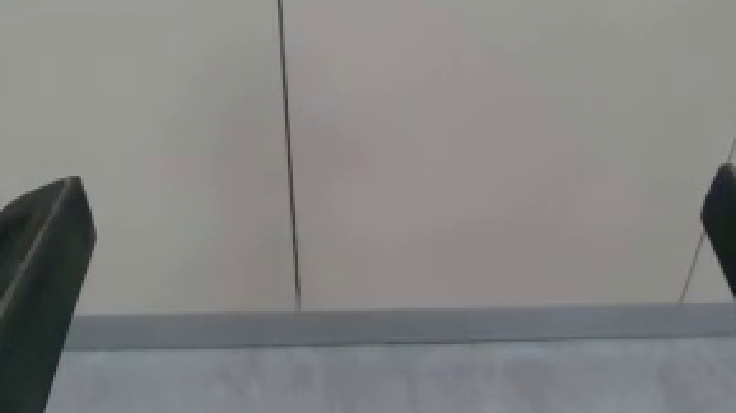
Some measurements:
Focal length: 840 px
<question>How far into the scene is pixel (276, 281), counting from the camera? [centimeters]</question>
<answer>about 83.3 centimeters</answer>
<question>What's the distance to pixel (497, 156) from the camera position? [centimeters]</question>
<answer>about 74.8 centimeters</answer>
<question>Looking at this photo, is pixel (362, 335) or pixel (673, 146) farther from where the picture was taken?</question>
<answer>pixel (362, 335)</answer>
